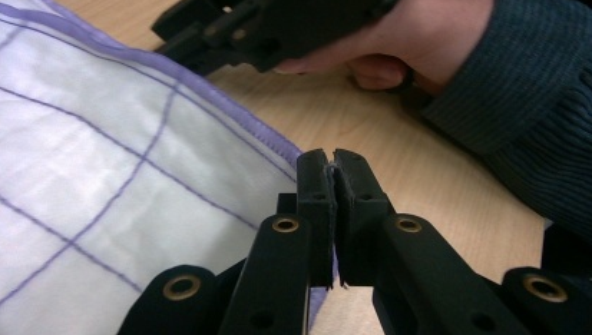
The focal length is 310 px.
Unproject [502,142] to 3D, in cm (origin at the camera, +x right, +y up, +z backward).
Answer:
(11.5, 1.4, -17.1)

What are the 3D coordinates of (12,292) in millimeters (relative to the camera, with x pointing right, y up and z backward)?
(-106, -47, -117)

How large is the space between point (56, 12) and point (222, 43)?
0.131m

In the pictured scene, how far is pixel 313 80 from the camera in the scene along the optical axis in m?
0.204

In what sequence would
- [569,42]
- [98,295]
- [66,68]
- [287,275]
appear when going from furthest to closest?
1. [66,68]
2. [569,42]
3. [98,295]
4. [287,275]

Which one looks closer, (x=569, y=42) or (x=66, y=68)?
(x=569, y=42)

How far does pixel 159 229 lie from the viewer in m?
0.138

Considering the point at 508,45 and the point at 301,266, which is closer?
the point at 301,266

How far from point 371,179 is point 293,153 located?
8.5 cm

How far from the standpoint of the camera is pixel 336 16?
125 millimetres

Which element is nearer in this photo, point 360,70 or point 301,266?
point 301,266

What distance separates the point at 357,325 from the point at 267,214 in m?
0.063

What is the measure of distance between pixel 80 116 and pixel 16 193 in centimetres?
4.6

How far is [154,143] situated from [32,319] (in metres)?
0.084

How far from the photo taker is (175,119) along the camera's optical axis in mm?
167

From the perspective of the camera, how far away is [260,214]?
15.0 centimetres

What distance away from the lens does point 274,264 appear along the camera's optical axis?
2.41 inches

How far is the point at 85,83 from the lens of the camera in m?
0.169

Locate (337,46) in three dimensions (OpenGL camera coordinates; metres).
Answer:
(0.019, 0.056, -0.144)

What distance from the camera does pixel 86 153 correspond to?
150 millimetres

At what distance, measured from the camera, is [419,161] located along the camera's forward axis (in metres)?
0.184

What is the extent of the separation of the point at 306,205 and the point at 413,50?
11.6 centimetres

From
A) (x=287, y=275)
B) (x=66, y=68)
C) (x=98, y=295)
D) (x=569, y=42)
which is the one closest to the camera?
(x=287, y=275)
